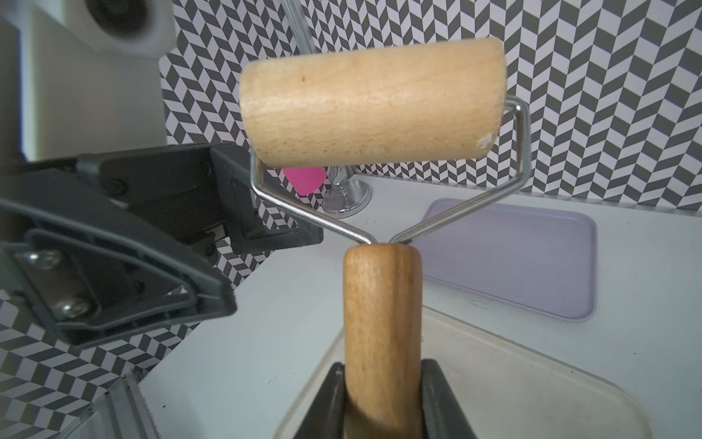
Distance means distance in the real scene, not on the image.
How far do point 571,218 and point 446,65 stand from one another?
54.7 centimetres

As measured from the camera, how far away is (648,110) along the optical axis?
37.0 cm

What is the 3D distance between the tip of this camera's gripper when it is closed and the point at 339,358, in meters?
0.329

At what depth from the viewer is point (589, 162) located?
1.467ft

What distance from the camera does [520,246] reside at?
0.457m

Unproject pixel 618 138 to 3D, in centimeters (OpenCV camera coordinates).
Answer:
(42.3, -14.0, 40.6)

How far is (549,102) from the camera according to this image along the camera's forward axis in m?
0.430

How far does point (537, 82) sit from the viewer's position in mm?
422

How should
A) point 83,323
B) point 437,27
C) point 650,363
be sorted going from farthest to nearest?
point 437,27 → point 650,363 → point 83,323

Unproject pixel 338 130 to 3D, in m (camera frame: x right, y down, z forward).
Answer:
(-0.008, -0.031, 0.083)

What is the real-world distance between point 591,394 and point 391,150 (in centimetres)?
38.2

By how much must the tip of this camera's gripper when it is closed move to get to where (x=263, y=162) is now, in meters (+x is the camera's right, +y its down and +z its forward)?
(-0.044, -0.075, 0.004)

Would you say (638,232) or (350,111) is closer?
(350,111)

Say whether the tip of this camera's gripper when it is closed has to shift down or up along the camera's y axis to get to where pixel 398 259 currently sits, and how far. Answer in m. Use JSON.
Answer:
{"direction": "up", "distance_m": 0.042}

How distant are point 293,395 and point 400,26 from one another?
0.650m

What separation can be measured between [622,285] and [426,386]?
1.507ft

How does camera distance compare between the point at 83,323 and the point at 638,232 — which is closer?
the point at 83,323

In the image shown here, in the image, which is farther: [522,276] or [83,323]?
[522,276]

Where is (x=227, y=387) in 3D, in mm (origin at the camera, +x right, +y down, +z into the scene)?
(-222, 246, 406)

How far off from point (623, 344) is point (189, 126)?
796mm

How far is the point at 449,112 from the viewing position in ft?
0.256

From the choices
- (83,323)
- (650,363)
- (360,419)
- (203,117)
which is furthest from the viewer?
(203,117)

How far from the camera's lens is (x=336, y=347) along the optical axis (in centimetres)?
40.3

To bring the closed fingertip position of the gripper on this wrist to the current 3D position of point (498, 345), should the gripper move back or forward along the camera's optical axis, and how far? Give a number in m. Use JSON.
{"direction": "forward", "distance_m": 0.251}

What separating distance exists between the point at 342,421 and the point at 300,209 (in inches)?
2.73

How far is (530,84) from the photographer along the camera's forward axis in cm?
43.0

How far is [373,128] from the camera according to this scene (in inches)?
3.23
